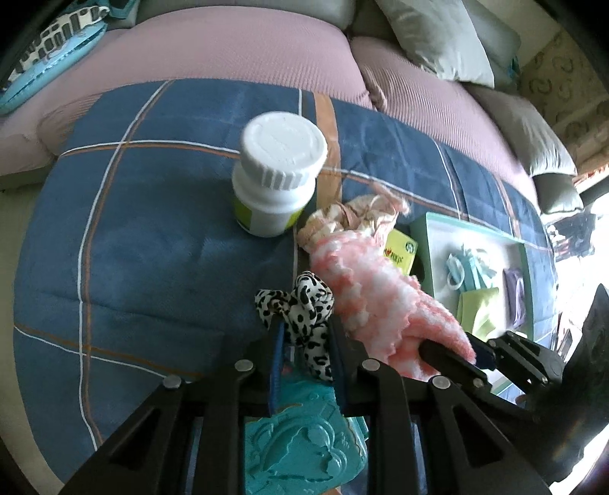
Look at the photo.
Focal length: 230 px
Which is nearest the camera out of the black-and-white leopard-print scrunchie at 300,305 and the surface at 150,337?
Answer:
the black-and-white leopard-print scrunchie at 300,305
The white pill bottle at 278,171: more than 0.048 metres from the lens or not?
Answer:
yep
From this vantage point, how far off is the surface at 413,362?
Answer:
0.130 metres
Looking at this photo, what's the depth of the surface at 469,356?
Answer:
0.113 metres
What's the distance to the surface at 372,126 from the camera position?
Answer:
0.273 metres
